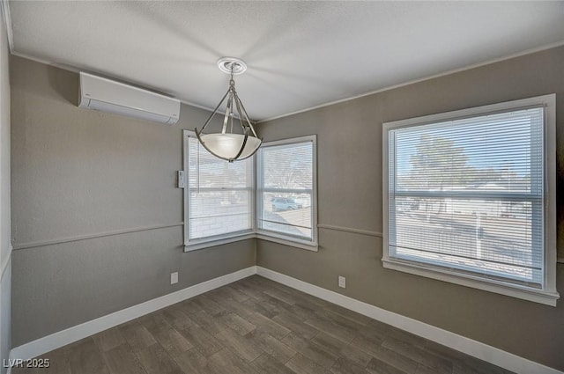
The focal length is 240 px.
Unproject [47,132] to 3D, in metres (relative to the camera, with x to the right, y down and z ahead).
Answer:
(-2.04, -0.47, 2.10)

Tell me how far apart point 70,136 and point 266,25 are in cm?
204

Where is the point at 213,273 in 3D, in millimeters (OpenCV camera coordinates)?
(-950, 1201, 3367)

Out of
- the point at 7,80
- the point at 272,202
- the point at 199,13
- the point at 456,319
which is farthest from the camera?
the point at 272,202

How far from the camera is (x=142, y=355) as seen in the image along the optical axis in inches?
82.1

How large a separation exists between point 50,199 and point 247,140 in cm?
187

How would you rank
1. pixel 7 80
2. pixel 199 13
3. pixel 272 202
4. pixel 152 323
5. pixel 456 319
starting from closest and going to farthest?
pixel 199 13 < pixel 7 80 < pixel 456 319 < pixel 152 323 < pixel 272 202

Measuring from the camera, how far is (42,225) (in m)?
2.08

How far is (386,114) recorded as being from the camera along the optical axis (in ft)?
8.43

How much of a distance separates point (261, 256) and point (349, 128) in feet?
7.68

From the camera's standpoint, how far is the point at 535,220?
182 cm

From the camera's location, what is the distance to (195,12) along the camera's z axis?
1.45 meters

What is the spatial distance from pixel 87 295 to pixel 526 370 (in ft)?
12.4

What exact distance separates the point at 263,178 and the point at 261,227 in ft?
2.59

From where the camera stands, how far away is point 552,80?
70.1 inches

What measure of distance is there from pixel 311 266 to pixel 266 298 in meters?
0.71

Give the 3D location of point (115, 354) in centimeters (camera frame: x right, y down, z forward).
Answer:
(-143, 144, 209)

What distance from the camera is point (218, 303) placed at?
117 inches

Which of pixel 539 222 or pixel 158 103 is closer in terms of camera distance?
pixel 539 222

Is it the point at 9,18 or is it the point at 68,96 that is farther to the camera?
the point at 68,96

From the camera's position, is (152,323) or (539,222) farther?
(152,323)

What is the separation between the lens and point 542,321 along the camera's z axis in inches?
71.9

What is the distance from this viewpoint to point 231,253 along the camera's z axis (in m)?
3.58
